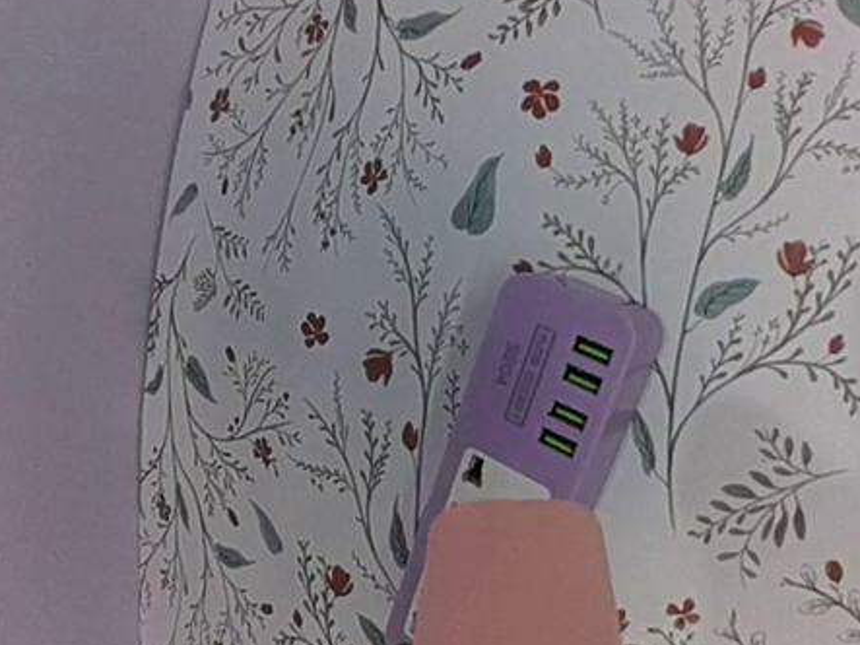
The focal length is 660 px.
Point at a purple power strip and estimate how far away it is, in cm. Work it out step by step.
Location: (567, 354)
Edge pixels: (446, 450), (594, 503)
Span in the image = sqrt((594 - 446)^2 + (503 - 450)^2) = 157 px
Real span ≈ 5.3 cm
Depth = focal length * real span / span in the image = 660 * 5.3 / 157 = 22.3 cm
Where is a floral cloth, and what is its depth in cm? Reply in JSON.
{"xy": [818, 117], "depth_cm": 19.3}
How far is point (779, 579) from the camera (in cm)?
20.2
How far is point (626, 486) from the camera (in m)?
0.227
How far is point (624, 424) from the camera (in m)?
0.219
